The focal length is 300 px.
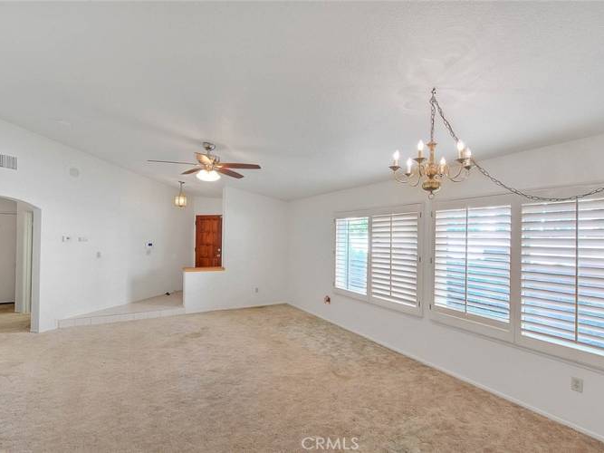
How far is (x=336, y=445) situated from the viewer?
2.27 meters

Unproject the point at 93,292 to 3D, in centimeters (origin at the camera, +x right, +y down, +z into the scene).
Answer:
(-395, 125, 589)

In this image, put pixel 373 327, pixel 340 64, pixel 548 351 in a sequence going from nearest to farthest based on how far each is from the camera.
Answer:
pixel 340 64 → pixel 548 351 → pixel 373 327

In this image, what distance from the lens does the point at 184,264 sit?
845cm

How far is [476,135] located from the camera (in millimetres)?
2553

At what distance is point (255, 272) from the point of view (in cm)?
703

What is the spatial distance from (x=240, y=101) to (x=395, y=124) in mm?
1379

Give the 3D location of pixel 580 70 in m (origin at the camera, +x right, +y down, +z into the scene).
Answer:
(1.57, -0.88, 1.60)

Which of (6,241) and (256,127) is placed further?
(6,241)

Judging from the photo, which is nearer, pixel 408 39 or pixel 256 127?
pixel 408 39

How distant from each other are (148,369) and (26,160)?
378 centimetres

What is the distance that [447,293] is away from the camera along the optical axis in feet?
11.3

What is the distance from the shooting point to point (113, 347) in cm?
433

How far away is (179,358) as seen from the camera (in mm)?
3965

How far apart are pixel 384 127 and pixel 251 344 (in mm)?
3507

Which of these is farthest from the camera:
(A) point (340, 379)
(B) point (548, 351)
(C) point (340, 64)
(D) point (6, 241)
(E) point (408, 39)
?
(D) point (6, 241)

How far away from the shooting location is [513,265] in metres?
2.81

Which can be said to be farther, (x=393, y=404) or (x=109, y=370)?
(x=109, y=370)

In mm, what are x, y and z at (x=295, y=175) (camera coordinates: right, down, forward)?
(-90, -839, 4893)

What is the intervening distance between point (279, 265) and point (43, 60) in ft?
18.0

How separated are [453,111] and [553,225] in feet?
4.71

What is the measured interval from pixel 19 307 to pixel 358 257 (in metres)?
6.74

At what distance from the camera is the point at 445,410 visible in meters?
2.68
